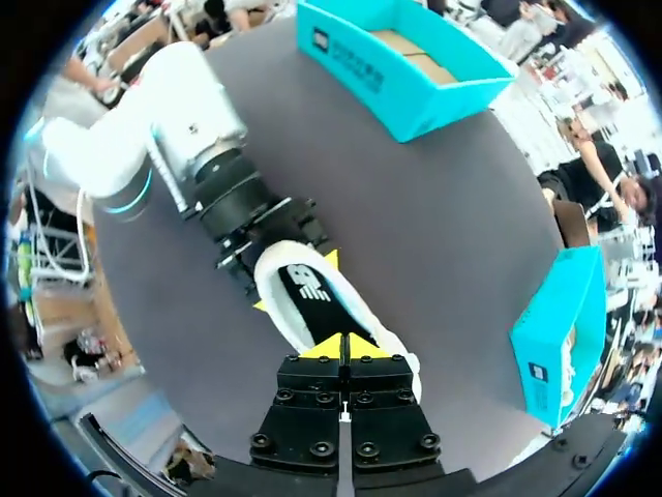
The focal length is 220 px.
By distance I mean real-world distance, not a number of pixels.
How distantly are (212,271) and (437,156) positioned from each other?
1.350 ft

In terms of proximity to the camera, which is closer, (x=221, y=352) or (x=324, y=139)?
(x=221, y=352)

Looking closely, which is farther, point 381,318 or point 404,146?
point 404,146

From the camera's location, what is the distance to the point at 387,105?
0.915 feet

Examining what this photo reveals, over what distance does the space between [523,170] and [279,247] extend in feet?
1.83

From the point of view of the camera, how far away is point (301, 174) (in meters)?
0.30

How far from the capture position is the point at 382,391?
2.94 inches

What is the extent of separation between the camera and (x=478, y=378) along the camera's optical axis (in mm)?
314

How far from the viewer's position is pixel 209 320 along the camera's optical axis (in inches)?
10.67

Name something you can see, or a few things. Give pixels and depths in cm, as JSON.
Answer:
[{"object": "dark insole", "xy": [307, 292], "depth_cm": 25.5}]

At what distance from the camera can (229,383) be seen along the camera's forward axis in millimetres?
265

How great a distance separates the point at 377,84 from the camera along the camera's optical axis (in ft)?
0.85

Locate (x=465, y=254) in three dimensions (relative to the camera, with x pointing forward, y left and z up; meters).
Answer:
(0.325, -0.200, 0.001)

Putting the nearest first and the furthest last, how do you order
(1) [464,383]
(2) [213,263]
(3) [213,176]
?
(3) [213,176]
(2) [213,263]
(1) [464,383]

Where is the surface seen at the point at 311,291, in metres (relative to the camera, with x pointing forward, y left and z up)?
(0.254, 0.041, -0.043)

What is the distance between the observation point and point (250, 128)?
300 mm

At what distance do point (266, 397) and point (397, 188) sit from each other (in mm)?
385

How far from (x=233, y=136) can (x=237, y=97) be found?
0.24m
